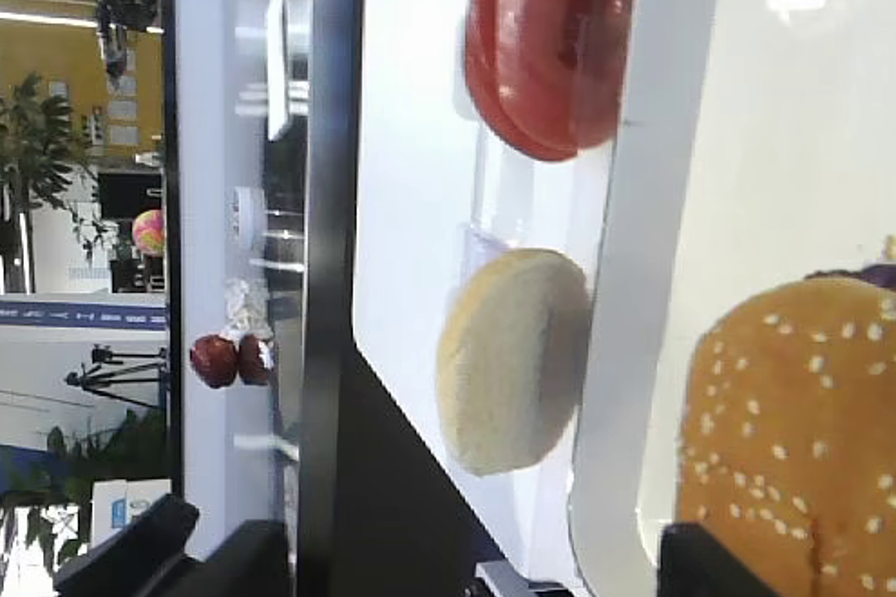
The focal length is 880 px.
Query: left/right distance from the fingertips to the twin sesame bun at column 858, row 460
I need it in cm. Leave out the unit. Count right as positive.
Result: 6.3
Query: how far do the fingers have to go forward to get to the twin sesame bun at column 858, row 460
I need it in cm. Leave out the unit.
Result: 2.8
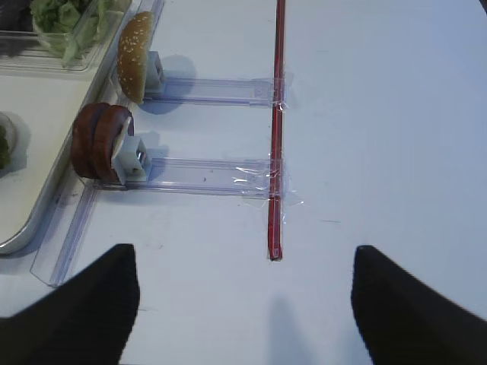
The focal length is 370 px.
Query: left/right distance from the fingertips to the red strip at column 276, row 142
I need it in cm. Leave out the unit. Positive means right.
Result: 3.3
Query: how far do the fingers have to go forward to get to the red strip at column 276, row 142
I need it in cm. Leave out the unit.
Result: 25.4
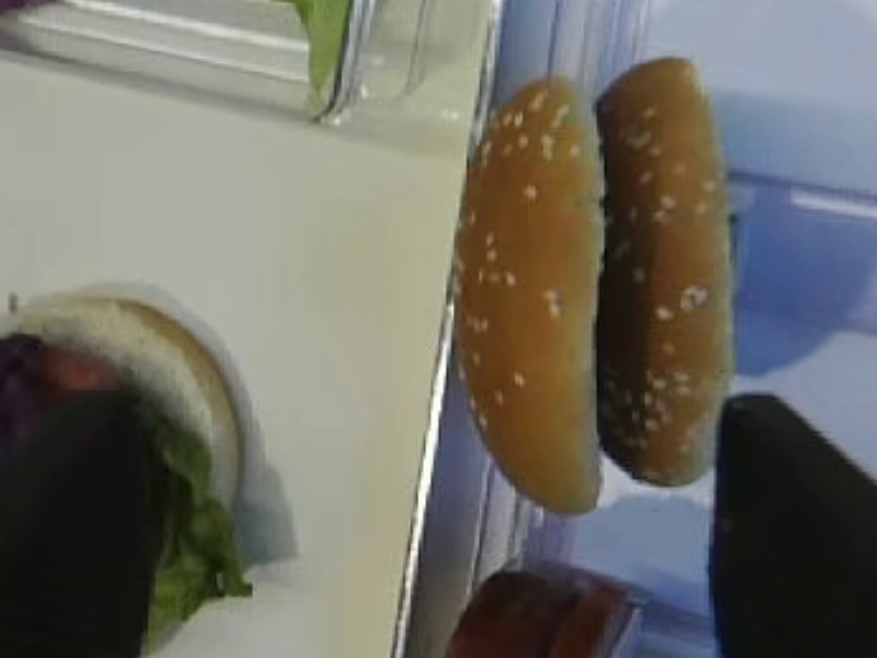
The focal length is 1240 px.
Query: left/right distance from the fingertips to the twin sesame bun at column 569, row 378
I need it in cm. Leave out the unit. Count right as positive.
Result: 2.4
Query: how far do the fingers have to go forward to get to the twin sesame bun at column 569, row 378
I need it in cm. Leave out the unit.
Result: 8.5
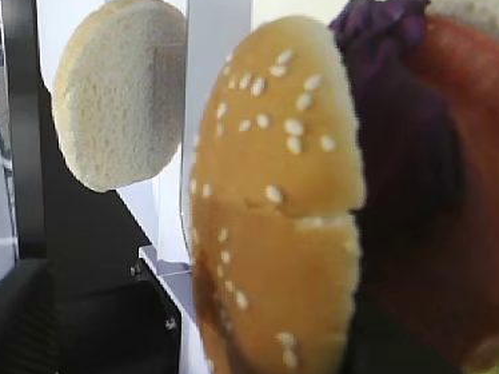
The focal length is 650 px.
Query: left/right distance from the fingertips to the twin sesame bun at column 276, row 184
I need it in cm. Leave out the unit. Positive means right.
Result: 1.4
